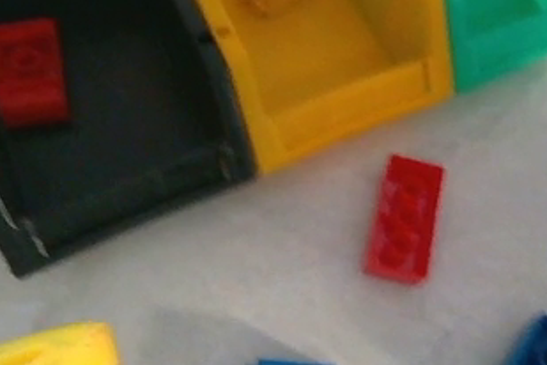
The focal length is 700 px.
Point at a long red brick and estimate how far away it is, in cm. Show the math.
Location: (404, 217)
Edges: (392, 280), (419, 160)
Size in pixels = sqrt((419 - 392)^2 + (280 - 160)^2) = 123 px
Actual size: about 6.6 cm
Distance from the camera = focal length * actual size / size in pixels = 700 * 6.6 / 123 = 37.6 cm
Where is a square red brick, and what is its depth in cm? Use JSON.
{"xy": [29, 69], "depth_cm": 36.5}
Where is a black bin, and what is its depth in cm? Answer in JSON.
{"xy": [121, 140], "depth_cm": 37.8}
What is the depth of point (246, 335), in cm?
34.6
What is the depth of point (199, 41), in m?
0.33
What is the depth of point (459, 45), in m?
0.39
